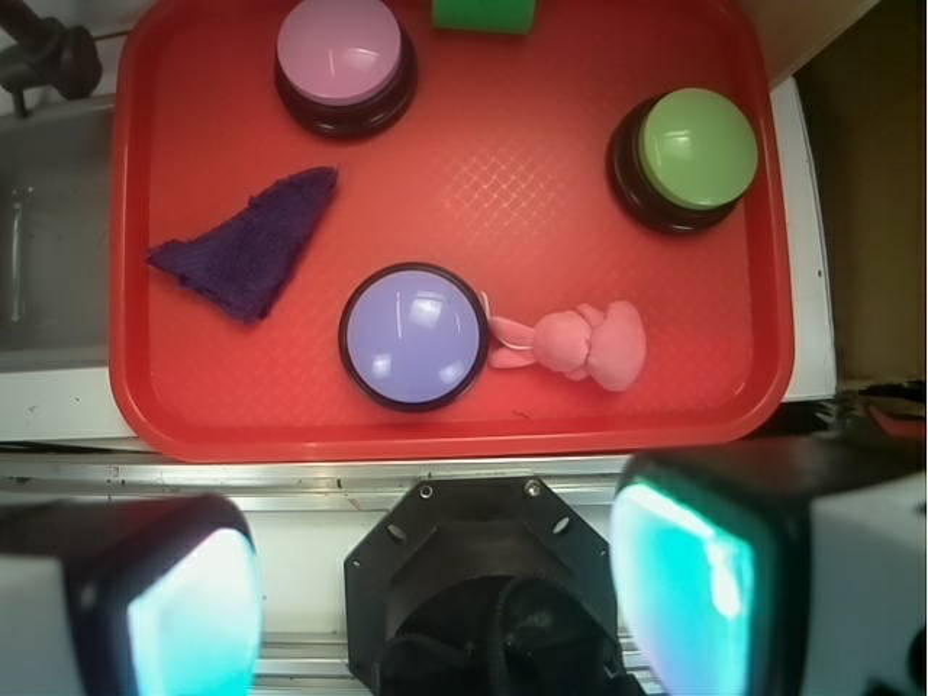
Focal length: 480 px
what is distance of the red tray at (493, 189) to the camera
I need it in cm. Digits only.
29.5
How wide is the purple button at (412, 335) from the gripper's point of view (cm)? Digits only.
8.3
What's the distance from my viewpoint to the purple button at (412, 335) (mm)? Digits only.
259
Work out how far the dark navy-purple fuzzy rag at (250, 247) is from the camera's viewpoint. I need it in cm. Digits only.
27.8
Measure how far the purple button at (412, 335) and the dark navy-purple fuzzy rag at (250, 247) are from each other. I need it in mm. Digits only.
112
